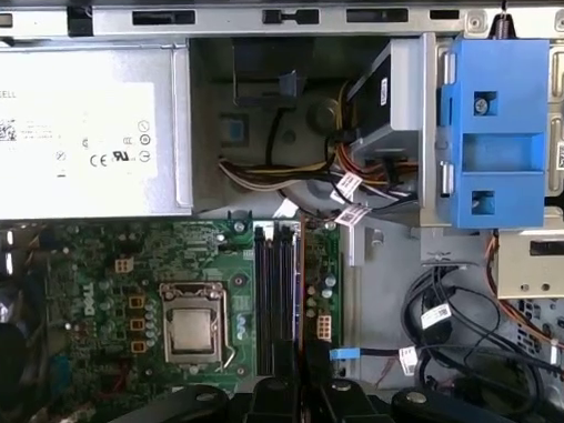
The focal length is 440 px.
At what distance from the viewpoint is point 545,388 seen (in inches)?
12.59

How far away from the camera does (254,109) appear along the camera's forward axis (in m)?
0.355

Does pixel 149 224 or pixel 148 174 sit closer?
pixel 148 174

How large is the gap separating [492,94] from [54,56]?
7.75 inches

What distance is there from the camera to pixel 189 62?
0.663ft

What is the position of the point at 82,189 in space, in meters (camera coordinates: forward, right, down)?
(0.202, -0.093, -0.010)

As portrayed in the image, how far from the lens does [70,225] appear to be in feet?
1.124

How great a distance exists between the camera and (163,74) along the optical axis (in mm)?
201

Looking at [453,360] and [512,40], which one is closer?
[512,40]

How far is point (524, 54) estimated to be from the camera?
19.6 centimetres

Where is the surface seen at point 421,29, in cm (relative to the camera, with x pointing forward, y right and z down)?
(19.7, 6.1, -7.9)

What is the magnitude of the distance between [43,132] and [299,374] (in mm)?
160

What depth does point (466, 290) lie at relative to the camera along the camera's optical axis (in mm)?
371

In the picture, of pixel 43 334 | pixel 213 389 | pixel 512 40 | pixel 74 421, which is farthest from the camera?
pixel 74 421

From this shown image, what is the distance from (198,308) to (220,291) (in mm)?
22

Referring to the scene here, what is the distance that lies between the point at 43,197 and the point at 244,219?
0.169m

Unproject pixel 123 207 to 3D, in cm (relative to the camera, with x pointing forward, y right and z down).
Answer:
(20.3, -7.4, -0.2)

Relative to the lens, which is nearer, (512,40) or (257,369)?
(512,40)

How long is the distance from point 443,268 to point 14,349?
30.9 centimetres

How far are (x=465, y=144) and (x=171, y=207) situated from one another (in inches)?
5.38

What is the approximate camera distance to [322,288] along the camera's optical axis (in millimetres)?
350

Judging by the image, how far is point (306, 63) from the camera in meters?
0.205

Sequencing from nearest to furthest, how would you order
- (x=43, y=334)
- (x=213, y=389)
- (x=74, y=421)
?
(x=213, y=389) → (x=43, y=334) → (x=74, y=421)
